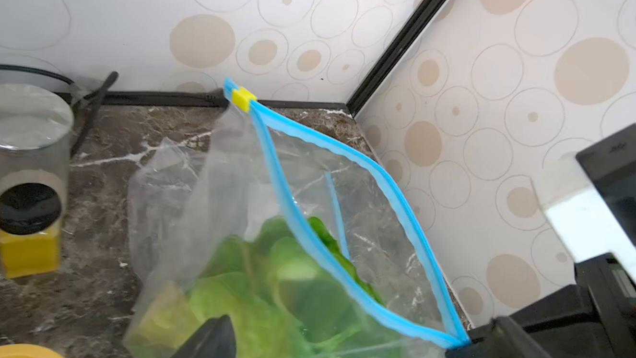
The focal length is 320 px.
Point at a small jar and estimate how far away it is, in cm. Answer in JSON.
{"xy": [17, 120], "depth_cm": 27.3}
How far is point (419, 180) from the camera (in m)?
0.80
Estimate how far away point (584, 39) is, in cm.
55.6
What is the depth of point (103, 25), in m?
0.45
